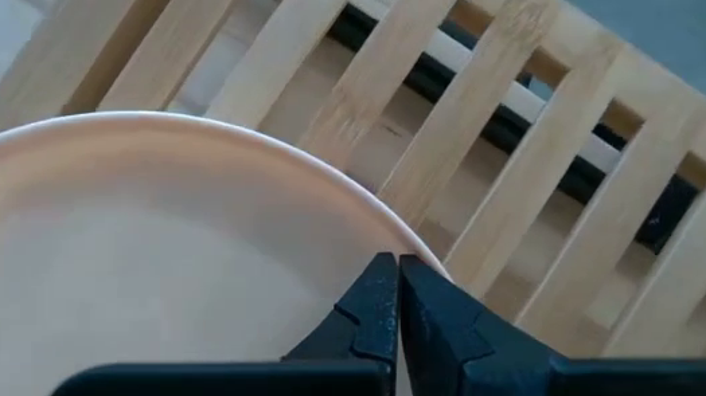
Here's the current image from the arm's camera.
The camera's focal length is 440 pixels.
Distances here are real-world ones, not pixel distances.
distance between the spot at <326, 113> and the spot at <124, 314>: 3 inches.
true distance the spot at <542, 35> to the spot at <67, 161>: 5 inches.
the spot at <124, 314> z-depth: 5 inches.
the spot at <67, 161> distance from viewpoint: 5 inches.
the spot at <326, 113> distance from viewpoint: 5 inches.
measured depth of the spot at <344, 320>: 3 inches.
